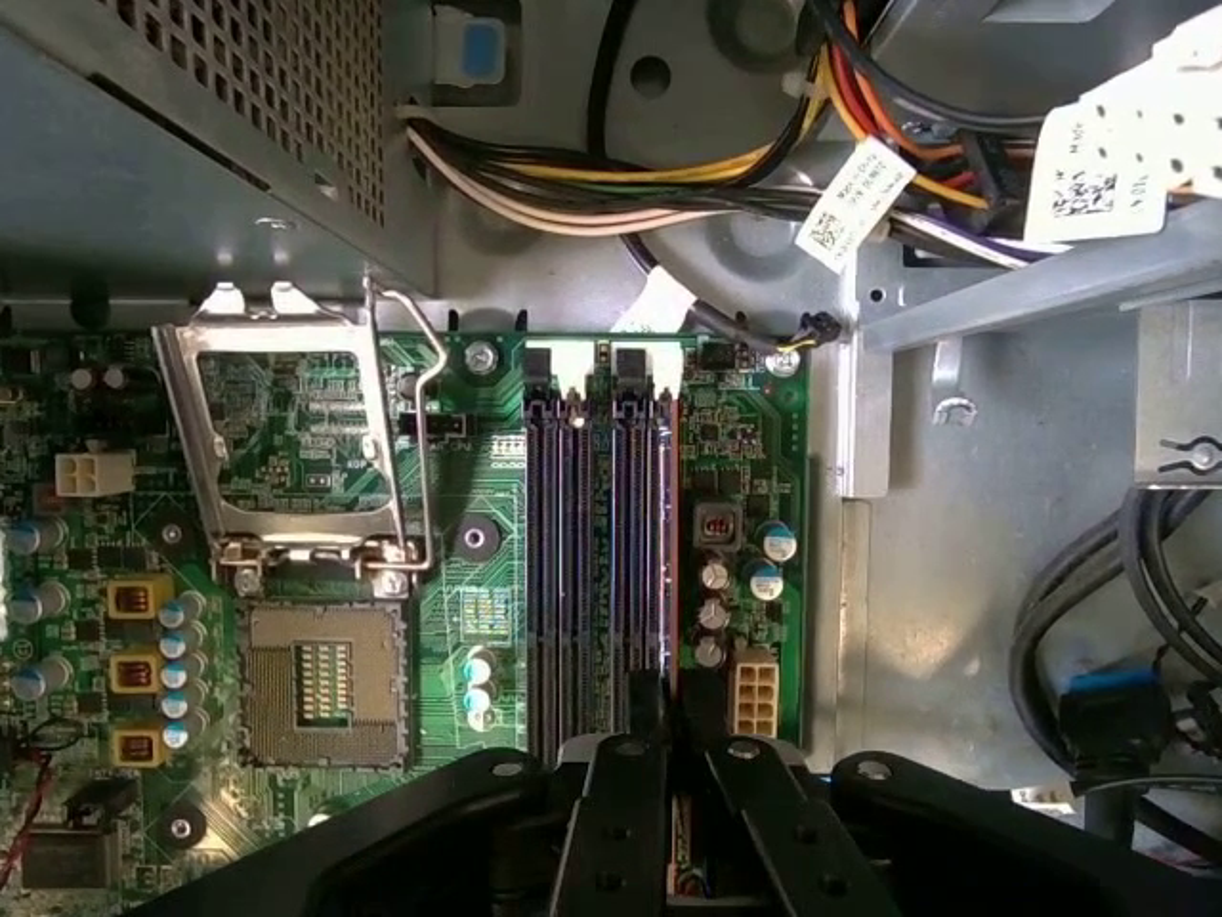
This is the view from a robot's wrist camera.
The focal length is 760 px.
the open processor socket observed depth: 7.3 inches
the open processor socket width estimate: 1.6 inches
distance from camera to the green motherboard: 7.2 inches
